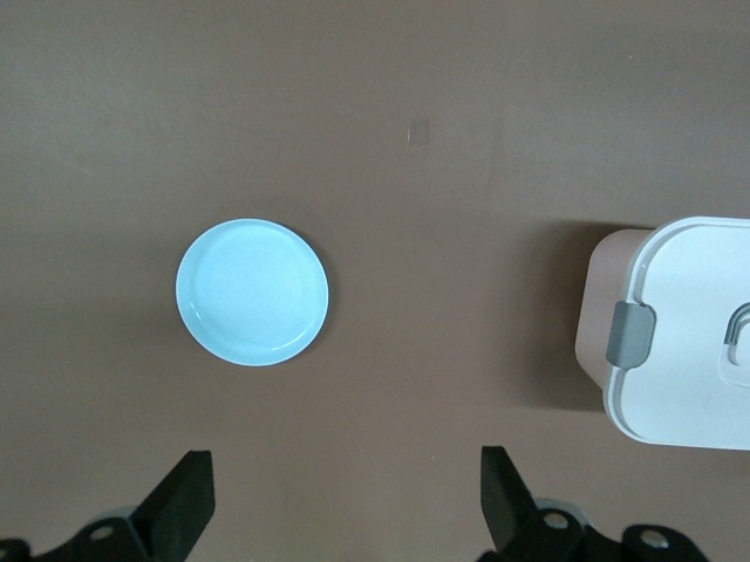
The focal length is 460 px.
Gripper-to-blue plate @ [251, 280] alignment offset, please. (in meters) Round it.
Left 0.15 metres, up 0.03 metres
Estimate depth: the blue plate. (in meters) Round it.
0.57 metres
